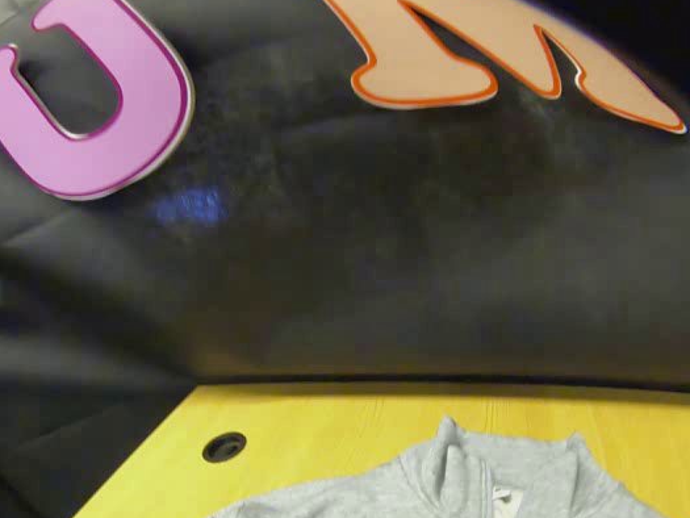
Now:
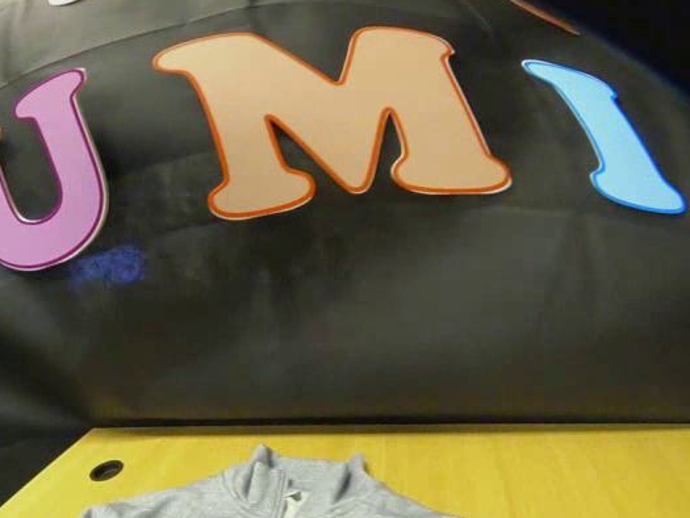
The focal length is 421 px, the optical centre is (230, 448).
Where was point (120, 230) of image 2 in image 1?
[217, 129]
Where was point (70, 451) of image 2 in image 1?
[173, 417]
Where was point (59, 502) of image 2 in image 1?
[168, 491]
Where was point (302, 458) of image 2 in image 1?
[497, 434]
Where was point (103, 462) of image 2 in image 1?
[218, 434]
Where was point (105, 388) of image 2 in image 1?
[212, 338]
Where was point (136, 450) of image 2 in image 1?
[259, 416]
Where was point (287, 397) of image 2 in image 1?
[471, 351]
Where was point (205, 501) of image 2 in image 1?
[381, 506]
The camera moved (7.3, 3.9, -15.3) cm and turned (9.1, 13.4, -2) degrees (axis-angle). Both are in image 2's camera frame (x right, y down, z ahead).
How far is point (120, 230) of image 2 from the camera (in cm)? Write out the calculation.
In image 1: (217, 129)
Lens distortion: too large to triangulate
Depth by eye: about 46.9 cm
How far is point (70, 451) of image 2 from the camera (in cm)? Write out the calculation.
In image 1: (173, 417)
Lens distortion: too large to triangulate
Depth by eye: about 72.8 cm
